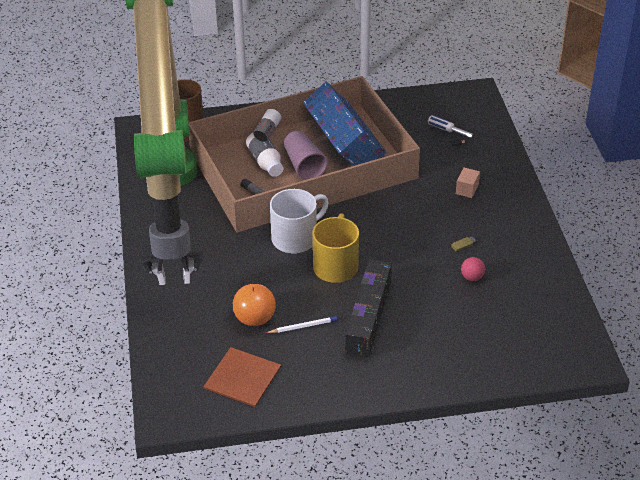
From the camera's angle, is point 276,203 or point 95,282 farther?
point 95,282

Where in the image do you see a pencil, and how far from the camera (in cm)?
[304,325], 212.0 cm

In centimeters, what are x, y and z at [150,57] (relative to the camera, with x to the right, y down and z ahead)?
(-26.8, -28.9, 195.1)

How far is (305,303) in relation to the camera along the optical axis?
2.168 metres

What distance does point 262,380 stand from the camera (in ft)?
6.676

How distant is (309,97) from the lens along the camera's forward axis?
246.7 cm

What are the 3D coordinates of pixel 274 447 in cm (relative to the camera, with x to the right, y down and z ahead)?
(-10.3, 47.0, 279.2)

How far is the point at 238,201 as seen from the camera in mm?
2255

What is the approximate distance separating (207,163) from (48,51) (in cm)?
176.9

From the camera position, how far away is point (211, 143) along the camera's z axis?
2.479 metres

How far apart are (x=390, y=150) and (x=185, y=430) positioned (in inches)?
30.86

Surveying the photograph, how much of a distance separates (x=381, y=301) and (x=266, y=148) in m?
0.458

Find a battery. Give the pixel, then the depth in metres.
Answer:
[267, 125], 2.405 metres

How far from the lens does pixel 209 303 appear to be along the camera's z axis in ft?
7.121

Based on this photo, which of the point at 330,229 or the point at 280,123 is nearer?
the point at 330,229

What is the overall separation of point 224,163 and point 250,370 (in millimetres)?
546

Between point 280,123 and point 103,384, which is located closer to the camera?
point 280,123

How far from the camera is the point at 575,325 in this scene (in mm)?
2123

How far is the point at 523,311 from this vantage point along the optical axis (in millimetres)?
2149
